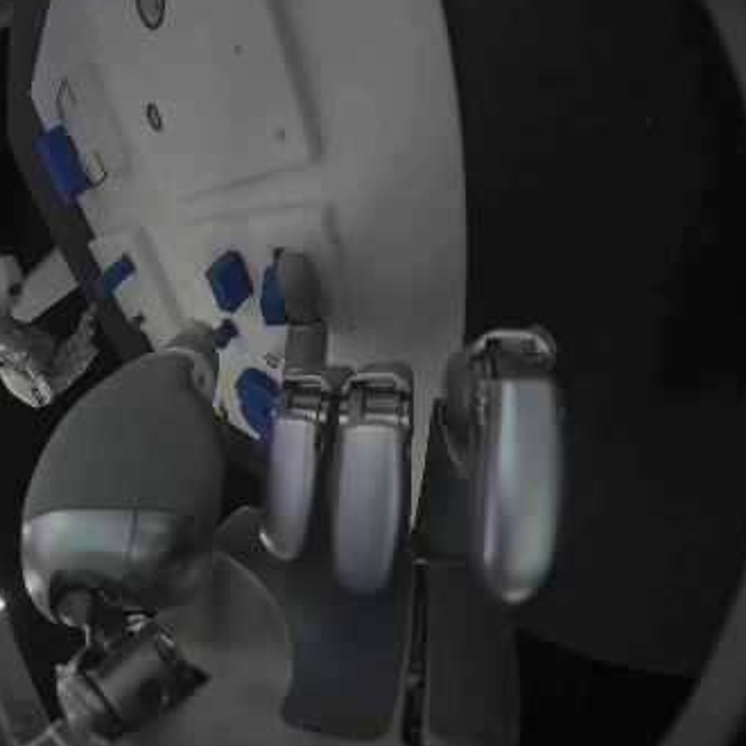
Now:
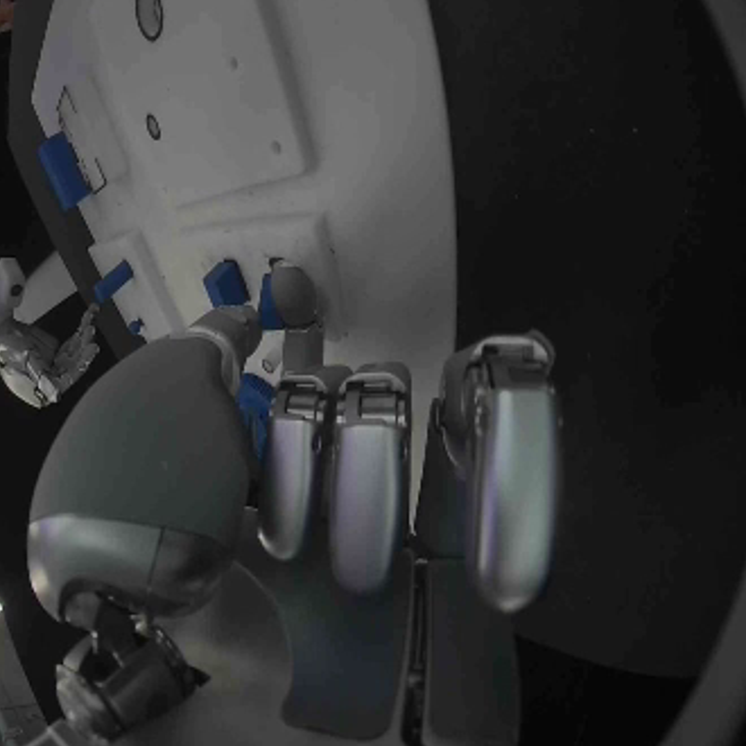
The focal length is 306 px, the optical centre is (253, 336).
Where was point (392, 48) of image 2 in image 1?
[401, 33]
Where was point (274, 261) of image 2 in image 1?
[278, 252]
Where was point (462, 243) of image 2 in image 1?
[471, 233]
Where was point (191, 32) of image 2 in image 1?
[193, 19]
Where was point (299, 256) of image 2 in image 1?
[304, 248]
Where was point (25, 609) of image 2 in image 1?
[26, 605]
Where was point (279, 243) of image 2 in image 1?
[283, 234]
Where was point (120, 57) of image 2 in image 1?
[121, 47]
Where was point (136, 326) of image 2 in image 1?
[137, 321]
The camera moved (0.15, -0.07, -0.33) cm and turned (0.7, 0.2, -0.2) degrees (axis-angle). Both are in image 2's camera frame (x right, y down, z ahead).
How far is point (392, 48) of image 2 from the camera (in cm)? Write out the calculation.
Same point in image 1: (401, 33)
Lens distortion: too large to triangulate
Estimated depth: about 7.1 cm
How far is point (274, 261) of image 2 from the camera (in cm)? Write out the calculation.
Same point in image 1: (278, 252)
Lens distortion: too large to triangulate
Estimated depth: about 14.4 cm
